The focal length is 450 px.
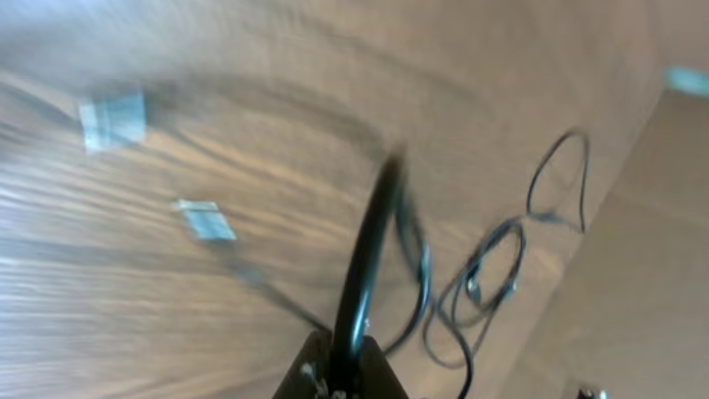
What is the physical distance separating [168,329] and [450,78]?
0.289m

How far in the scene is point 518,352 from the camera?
0.892 m

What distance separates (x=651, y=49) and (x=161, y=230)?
2.522ft

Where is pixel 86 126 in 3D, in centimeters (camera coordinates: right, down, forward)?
(-12.5, -3.4, 20.6)

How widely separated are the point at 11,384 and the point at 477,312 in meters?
0.546

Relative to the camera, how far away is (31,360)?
9.20 inches

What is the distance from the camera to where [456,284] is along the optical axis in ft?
1.826

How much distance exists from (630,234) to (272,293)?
0.762 m

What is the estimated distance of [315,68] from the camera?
28.1 centimetres

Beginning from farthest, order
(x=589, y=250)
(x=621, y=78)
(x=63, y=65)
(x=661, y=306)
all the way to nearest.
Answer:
(x=589, y=250)
(x=661, y=306)
(x=621, y=78)
(x=63, y=65)

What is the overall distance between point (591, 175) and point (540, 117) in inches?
11.43

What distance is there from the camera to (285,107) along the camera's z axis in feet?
0.912

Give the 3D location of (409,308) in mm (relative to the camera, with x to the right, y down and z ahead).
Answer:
(60, 120, 498)

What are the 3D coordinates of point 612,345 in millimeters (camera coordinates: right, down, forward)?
(473, 268, 826)

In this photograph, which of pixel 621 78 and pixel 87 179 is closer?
pixel 87 179

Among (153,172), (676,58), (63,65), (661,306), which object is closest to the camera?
(63,65)

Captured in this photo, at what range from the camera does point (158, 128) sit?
0.754 ft

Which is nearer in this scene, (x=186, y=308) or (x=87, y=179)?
(x=87, y=179)

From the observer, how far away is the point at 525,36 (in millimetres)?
434

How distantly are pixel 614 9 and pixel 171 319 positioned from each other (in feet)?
1.943

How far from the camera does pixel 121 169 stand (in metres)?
0.225

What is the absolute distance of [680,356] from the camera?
30.04 inches

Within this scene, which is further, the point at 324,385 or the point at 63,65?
the point at 63,65
